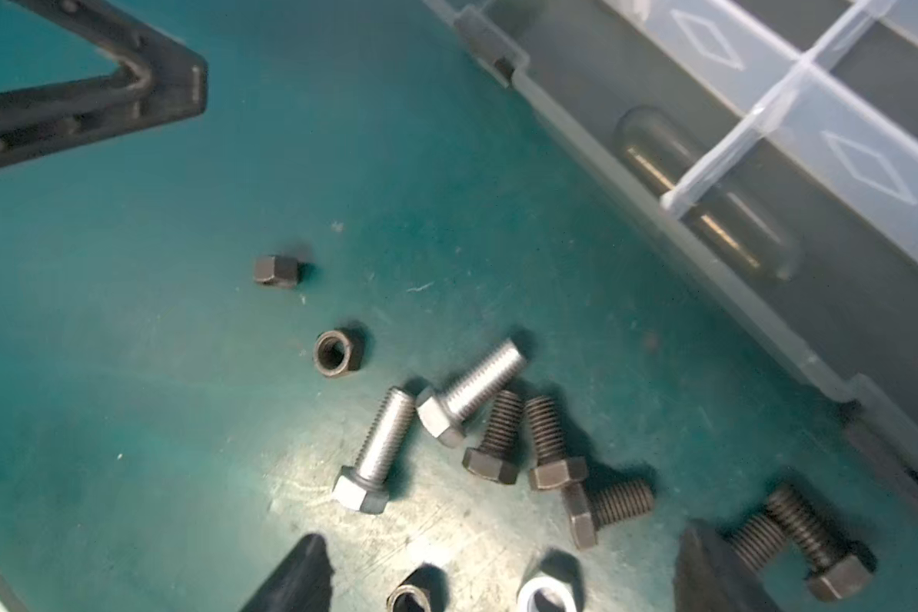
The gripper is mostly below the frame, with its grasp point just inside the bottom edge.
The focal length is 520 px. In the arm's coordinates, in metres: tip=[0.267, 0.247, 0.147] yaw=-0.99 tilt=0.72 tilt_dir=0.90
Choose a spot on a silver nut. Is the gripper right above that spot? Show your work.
Silver nut: at (545, 610)
Spot straight below the gripper: (559, 487)
Gap right in the image ≈ -0.010 m
Gap up in the image ≈ -0.048 m
Image right, in the arm's axes = (cos(yaw), sin(yaw)) = (cos(-0.99), sin(-0.99)) = (0.549, -0.836)
Image up, in the arm's axes = (-sin(yaw), cos(yaw)) = (0.836, 0.549)
Move = gap right · image right + gap up · image up = -0.010 · (0.549, -0.836) + (-0.048) · (0.836, 0.549) = (-0.046, -0.018) m
Target = tip + move = (0.267, 0.247) + (-0.046, -0.018) = (0.221, 0.229) m
Distance to move = √((-0.046)² + (-0.018)²) = 0.049 m
Lined up (within 0.02 m)? 0.049 ≥ 0.02, so no
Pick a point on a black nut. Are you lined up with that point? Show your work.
Black nut: at (337, 352)
Spot straight below the gripper: (559, 487)
Gap right in the image ≈ -0.112 m
Gap up in the image ≈ 0.053 m
Image right, in the arm's axes = (cos(yaw), sin(yaw)) = (cos(-0.99), sin(-0.99)) = (0.549, -0.836)
Image up, in the arm's axes = (-sin(yaw), cos(yaw)) = (0.836, 0.549)
Move = gap right · image right + gap up · image up = -0.112 · (0.549, -0.836) + 0.053 · (0.836, 0.549) = (-0.017, 0.123) m
Target = tip + move = (0.267, 0.247) + (-0.017, 0.123) = (0.250, 0.370) m
Distance to move = √((-0.017)² + 0.123²) = 0.124 m
Lined up (within 0.02 m)? 0.124 ≥ 0.02, so no
